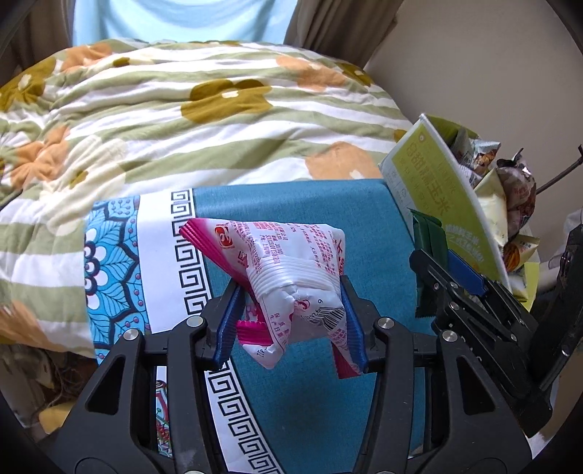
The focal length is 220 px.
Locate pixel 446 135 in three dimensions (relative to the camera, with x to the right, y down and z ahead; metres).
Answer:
(0.270, -0.153, 0.302)

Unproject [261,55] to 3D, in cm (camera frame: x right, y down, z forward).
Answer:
(-12.1, -67.8, 72.0)

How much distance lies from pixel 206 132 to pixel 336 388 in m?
0.576

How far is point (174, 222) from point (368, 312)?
0.204 m

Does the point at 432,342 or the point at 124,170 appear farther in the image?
the point at 124,170

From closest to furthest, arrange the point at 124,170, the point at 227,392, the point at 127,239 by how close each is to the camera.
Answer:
the point at 227,392 < the point at 127,239 < the point at 124,170

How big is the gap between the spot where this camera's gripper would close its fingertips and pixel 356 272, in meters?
0.148

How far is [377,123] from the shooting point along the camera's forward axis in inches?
31.64

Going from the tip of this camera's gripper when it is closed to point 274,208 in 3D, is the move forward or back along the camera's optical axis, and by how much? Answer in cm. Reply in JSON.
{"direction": "forward", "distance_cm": 12.9}

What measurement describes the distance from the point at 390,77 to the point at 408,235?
4.058 ft

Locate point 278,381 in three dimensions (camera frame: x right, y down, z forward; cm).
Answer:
(-1.2, 15.0, 17.5)

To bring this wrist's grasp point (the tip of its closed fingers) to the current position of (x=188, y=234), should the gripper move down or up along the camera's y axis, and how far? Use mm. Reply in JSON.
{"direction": "up", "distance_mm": 30}

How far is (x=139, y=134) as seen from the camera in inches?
17.62

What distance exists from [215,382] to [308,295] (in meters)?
0.154

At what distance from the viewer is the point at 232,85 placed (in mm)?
611

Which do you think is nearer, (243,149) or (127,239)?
(127,239)

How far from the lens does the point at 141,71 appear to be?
0.494 m

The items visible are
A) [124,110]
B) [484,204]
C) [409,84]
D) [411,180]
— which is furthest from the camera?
[409,84]

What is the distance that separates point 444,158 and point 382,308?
204 mm

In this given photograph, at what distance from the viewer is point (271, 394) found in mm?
167

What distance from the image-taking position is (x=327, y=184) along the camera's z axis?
31.4 cm

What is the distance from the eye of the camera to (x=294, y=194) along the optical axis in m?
0.281

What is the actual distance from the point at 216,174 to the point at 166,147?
0.526 ft

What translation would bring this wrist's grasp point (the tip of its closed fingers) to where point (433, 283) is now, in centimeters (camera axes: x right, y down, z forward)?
(10.8, 1.1, 1.1)

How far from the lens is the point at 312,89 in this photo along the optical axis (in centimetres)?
75.7

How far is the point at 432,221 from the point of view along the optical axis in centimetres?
20.5

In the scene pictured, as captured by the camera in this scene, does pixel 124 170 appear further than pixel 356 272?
Yes
